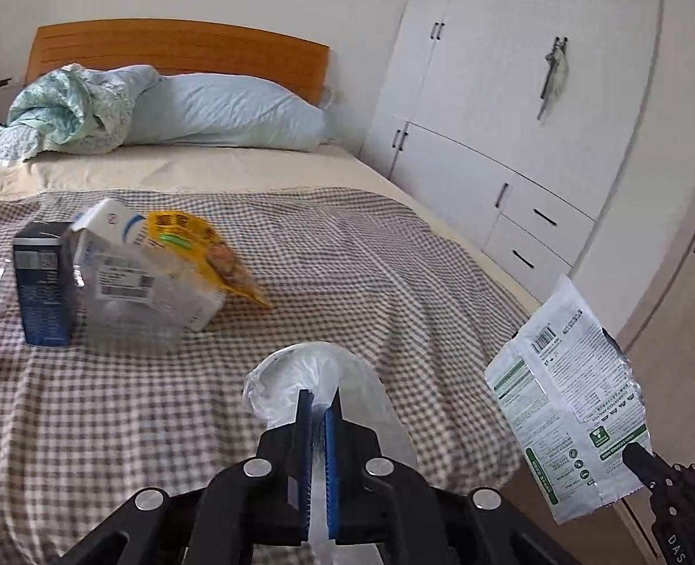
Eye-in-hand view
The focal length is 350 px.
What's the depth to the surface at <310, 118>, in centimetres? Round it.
136 cm

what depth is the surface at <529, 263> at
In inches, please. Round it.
52 in

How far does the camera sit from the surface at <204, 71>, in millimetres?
1524 mm

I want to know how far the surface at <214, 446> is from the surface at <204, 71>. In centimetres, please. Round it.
191 cm

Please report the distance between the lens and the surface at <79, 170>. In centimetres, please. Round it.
77 cm

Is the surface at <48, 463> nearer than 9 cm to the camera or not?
no

